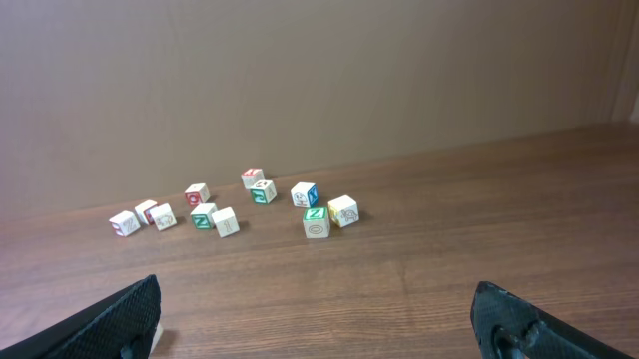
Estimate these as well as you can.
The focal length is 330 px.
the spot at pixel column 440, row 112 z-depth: 593 mm.
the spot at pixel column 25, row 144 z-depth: 623 mm.
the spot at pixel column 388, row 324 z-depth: 299 mm.
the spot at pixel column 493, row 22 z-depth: 526 mm.
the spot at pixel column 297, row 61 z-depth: 554 mm.
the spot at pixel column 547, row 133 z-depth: 602 mm.
